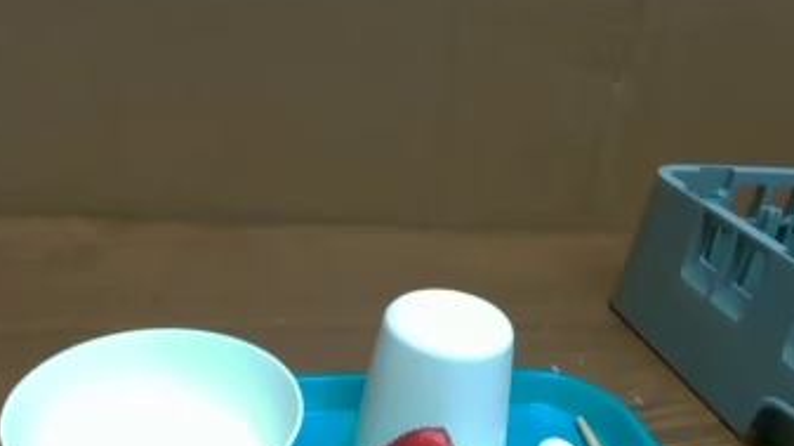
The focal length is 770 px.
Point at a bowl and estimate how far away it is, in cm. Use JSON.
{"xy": [170, 399], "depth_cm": 35.9}
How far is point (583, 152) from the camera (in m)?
0.644
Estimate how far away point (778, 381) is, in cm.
40.7
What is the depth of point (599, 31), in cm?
59.4
